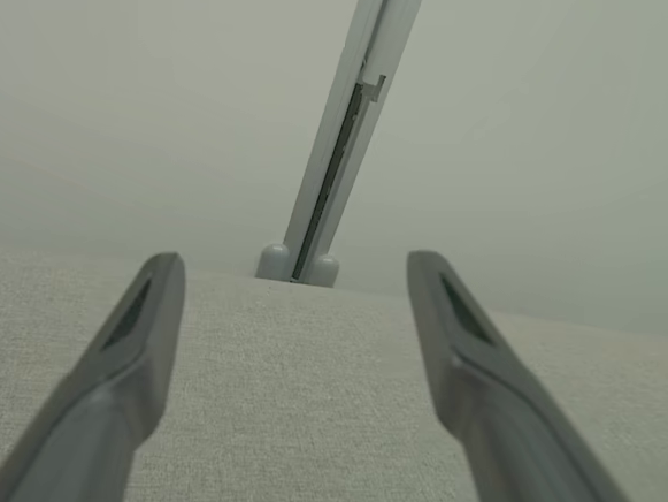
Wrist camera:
I need to know: is the surface at [258, 271] nearer the camera than the surface at [48, 320] is? (Y/N) -> N
Which is the closer of the two, the surface at [651, 116] or the surface at [123, 436]? -> surface at [123, 436]
Tell me how far into the scene the surface at [609, 408] sits, measured from the camera. Report lengths in cm. -> 44.1
